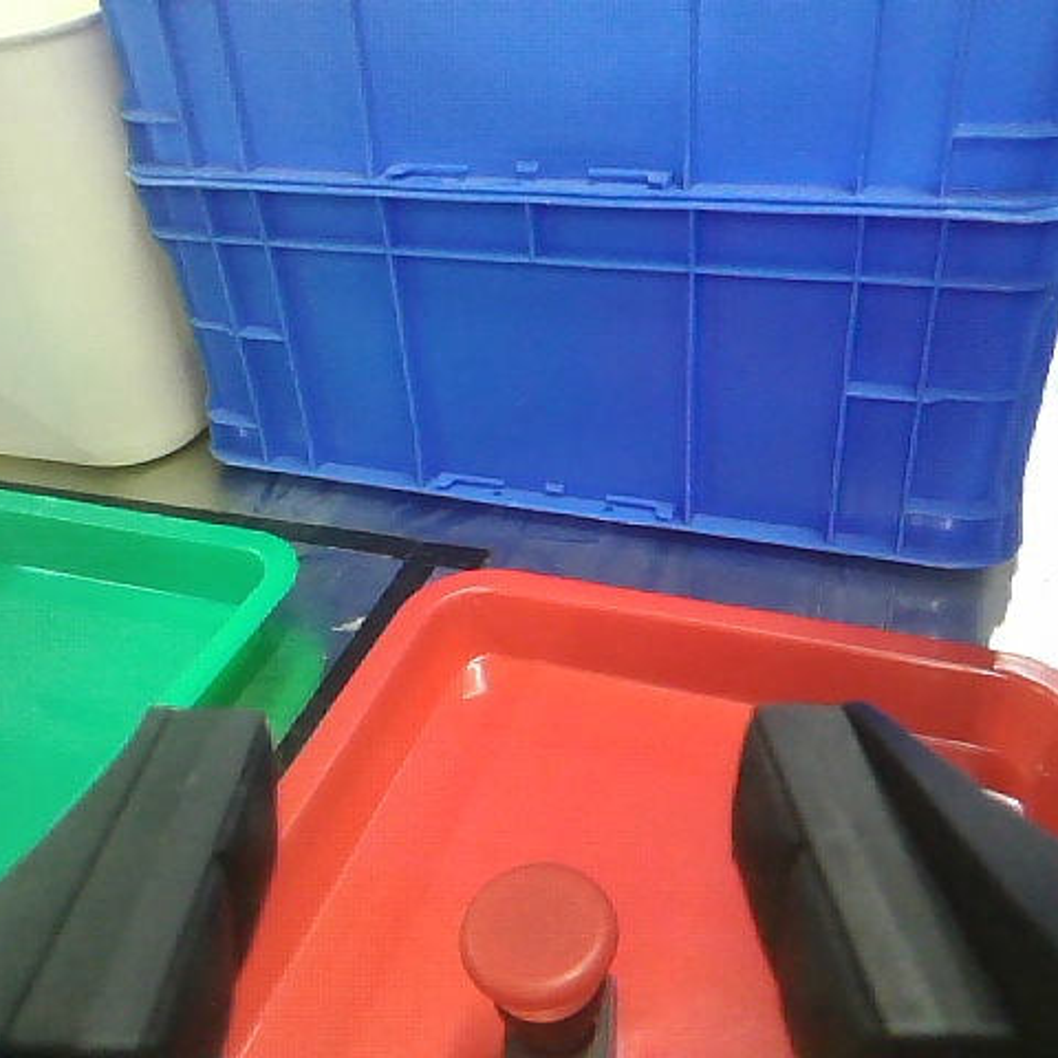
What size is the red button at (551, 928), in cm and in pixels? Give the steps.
Real size ≈ 3.7 cm
Endpoints: (487, 994), (596, 884)
Apparent size = sqrt((596 - 487)^2 + (994 - 884)^2) = 155 px
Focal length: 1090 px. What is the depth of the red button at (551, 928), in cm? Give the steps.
Depth = focal length * real size / apparent size = 1090 * 3.7 / 155 = 26.0 cm
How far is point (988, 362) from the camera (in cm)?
42.6
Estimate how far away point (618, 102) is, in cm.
42.4
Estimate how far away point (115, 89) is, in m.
0.518
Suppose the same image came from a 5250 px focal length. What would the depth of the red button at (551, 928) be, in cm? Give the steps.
Depth = focal length * real size / apparent size = 5250 * 3.7 / 155 = 125.3 cm
